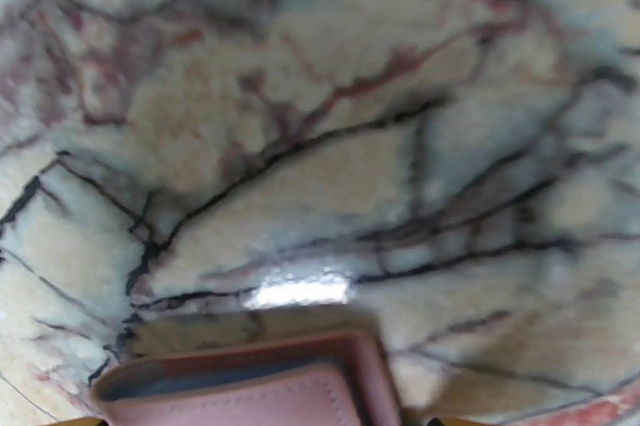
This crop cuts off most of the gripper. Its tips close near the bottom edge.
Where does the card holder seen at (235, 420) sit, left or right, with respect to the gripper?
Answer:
left
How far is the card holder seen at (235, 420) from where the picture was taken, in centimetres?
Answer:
8.9
